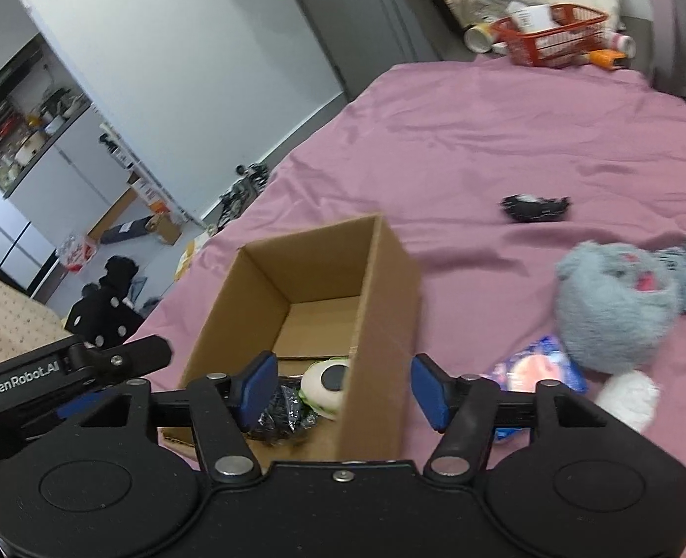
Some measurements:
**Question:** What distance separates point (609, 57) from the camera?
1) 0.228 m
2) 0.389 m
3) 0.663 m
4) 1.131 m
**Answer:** 2

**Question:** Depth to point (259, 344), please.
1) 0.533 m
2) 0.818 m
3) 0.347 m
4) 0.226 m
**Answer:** 3

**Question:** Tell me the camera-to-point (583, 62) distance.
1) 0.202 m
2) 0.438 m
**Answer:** 2

